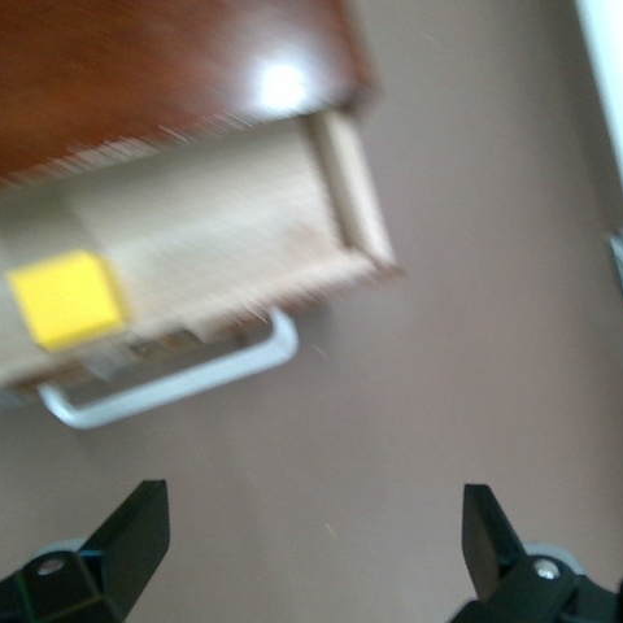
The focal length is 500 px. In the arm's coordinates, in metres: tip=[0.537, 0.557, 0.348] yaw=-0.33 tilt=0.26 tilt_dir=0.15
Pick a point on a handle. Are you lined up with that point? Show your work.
Handle: at (279, 347)
Going straight down, the gripper lands at: (261, 374)
Offset right in the picture ~ 0.005 m
Offset up in the picture ~ 0.037 m
Picture right, in the arm's axes = (cos(yaw), sin(yaw)) = (cos(-0.33), sin(-0.33)) = (0.946, -0.324)
Picture up, in the arm's axes = (-sin(yaw), cos(yaw)) = (0.324, 0.946)
Move = offset right * picture right + offset up * picture up = 0.005 * (0.946, -0.324) + 0.037 * (0.324, 0.946) = (0.017, 0.033) m
New position = tip + move = (0.537, 0.557) + (0.017, 0.033) = (0.554, 0.590) m
Length of the move = sqrt(0.017**2 + 0.033**2) = 0.037 m
Lined up (within 0.02 m)? 0.037 >= 0.02, so no
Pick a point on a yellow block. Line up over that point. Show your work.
Yellow block: at (66, 292)
Going straight down, the gripper lands at: (261, 374)
Offset right in the picture ~ -0.129 m
Offset up in the picture ~ 0.076 m
Picture right, in the arm's axes = (cos(yaw), sin(yaw)) = (cos(-0.33), sin(-0.33)) = (0.946, -0.324)
Picture up, in the arm's axes = (-sin(yaw), cos(yaw)) = (0.324, 0.946)
Move = offset right * picture right + offset up * picture up = -0.129 * (0.946, -0.324) + 0.076 * (0.324, 0.946) = (-0.097, 0.114) m
New position = tip + move = (0.537, 0.557) + (-0.097, 0.114) = (0.440, 0.671) m
Length of the move = sqrt((-0.097)**2 + 0.114**2) = 0.150 m
Lined up to begin with (within 0.02 m)? 0.150 >= 0.02, so no
